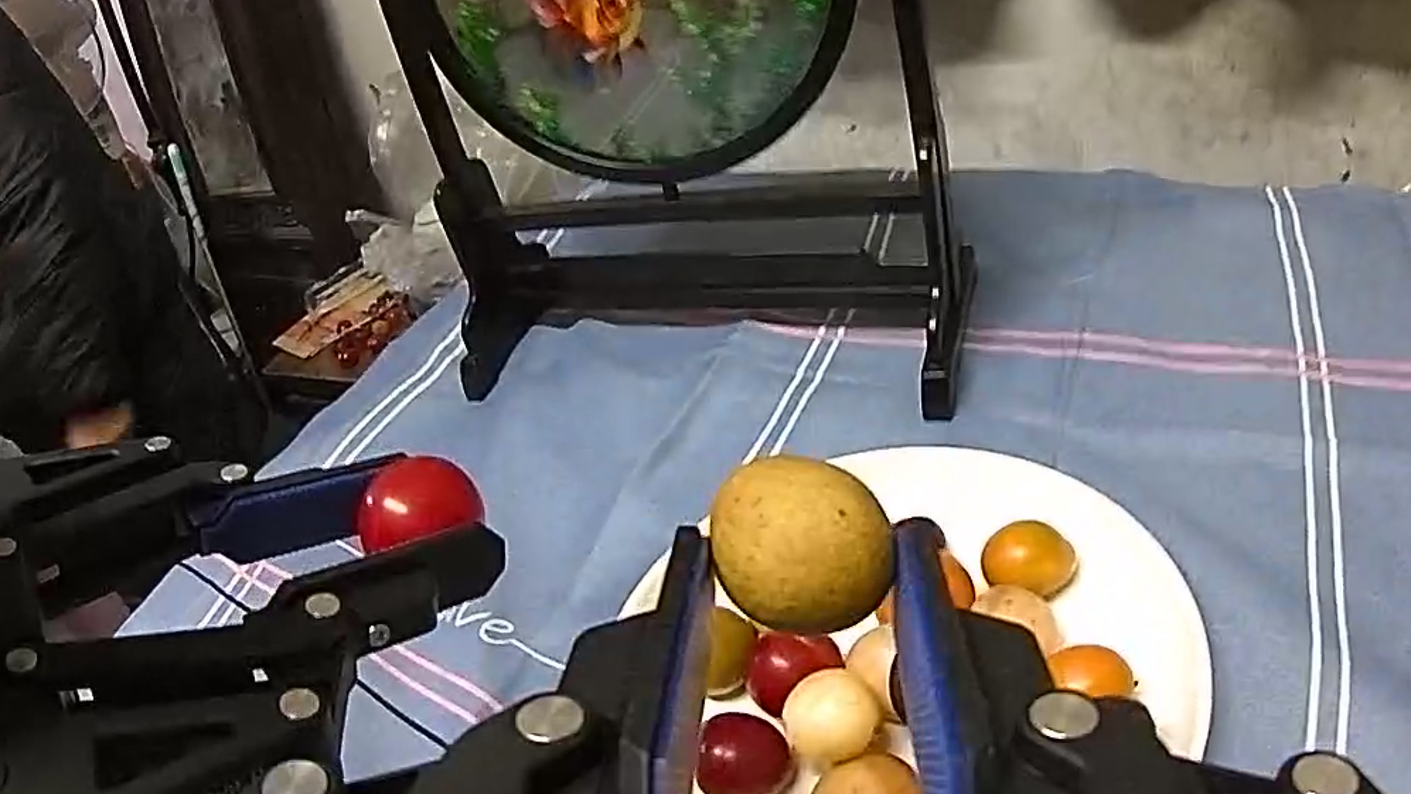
- If the red tomato at (415, 497) were moved slightly leftward in the frame, would it get farther from the yellow fruit at (801, 535) in the image?
= yes
- If I want to set a napkin beside the red tomato at (415, 497) on the side away from the yellow fruit at (801, 535), which side of the red tomato at (415, 497) is that in the image, left or right?
= left
- With one ping from a sonar on the camera, would it pick up the echo off the yellow fruit at (801, 535) before the one off the red tomato at (415, 497)?
= yes
